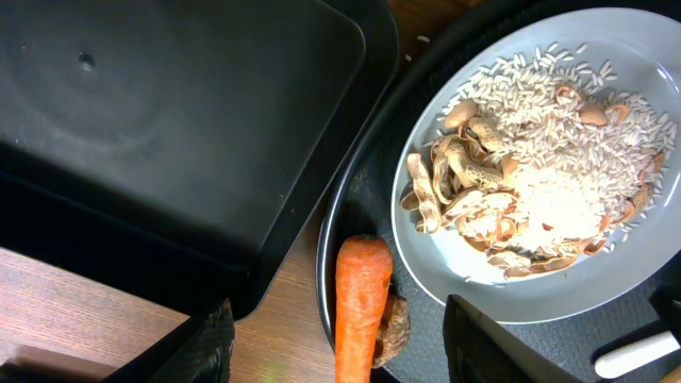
Counting pixel columns from the left edge, does the white plate at (x=630, y=36) come before the middle column?
No.
Scanning sideways across the image, starting from which edge, left or right, would the white plate at (x=630, y=36) turn up sooner?
Right.
